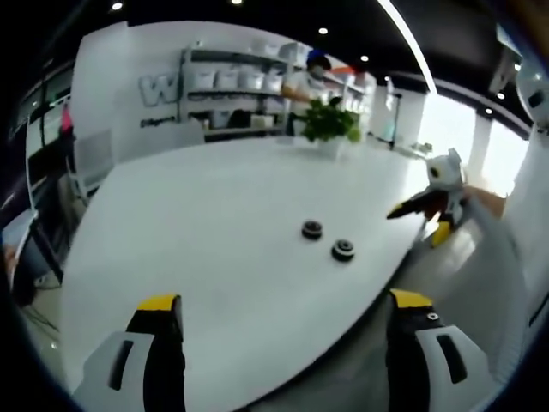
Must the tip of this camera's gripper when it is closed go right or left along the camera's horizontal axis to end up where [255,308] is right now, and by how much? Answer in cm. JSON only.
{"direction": "left", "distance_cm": 3.6}

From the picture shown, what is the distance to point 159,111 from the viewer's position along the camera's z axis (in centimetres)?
181.5

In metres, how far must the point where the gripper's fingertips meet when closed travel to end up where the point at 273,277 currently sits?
0.154

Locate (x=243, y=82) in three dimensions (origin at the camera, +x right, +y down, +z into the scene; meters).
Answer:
(-0.465, -1.604, 1.855)

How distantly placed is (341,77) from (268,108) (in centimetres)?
167.1

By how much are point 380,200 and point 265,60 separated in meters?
2.558

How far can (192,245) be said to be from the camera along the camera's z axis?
0.989 ft

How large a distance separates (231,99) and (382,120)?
13.263 feet

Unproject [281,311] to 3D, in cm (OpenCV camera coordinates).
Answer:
(0.2, 13.3, 21.5)

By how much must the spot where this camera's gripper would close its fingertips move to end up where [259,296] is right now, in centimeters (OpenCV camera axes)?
(-3.2, 6.1, 11.6)

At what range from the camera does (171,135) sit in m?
1.044

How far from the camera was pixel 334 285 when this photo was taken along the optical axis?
255 millimetres

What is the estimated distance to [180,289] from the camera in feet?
0.721

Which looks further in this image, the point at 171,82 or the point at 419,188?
the point at 171,82

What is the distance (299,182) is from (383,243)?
33.5 cm

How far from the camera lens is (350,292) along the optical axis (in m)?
0.243

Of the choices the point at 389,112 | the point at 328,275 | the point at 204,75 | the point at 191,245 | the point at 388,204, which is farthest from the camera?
the point at 389,112

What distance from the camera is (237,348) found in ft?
0.535

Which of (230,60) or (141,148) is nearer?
(141,148)

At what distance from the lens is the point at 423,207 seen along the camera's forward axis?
285 mm

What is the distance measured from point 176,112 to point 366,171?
2.507 metres

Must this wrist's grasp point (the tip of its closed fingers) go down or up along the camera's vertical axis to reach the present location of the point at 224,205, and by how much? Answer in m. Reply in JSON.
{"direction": "up", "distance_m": 0.070}

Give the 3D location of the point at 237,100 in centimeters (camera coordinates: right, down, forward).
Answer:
(-67.4, -171.9, 244.0)

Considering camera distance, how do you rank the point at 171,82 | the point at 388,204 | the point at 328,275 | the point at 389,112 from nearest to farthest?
the point at 328,275 < the point at 388,204 < the point at 171,82 < the point at 389,112

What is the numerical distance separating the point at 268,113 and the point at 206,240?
121.72 inches

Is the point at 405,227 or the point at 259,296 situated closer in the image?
the point at 259,296

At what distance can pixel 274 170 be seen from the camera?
675 millimetres
